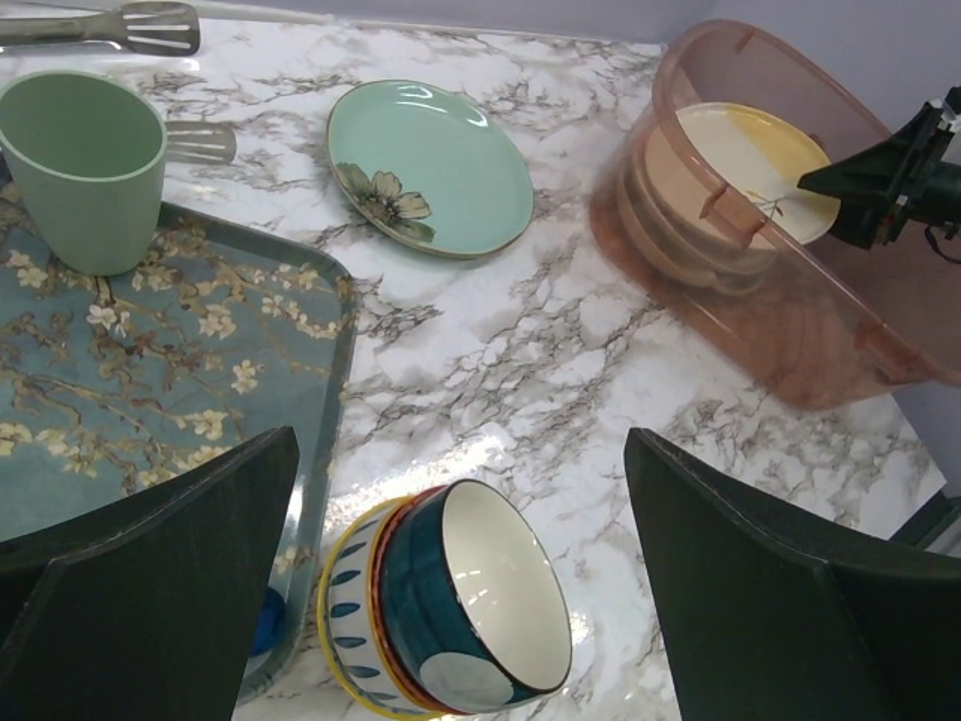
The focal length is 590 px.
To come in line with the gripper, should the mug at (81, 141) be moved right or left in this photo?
right
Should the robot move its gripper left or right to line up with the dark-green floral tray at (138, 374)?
left
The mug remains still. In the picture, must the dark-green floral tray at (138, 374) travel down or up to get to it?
up
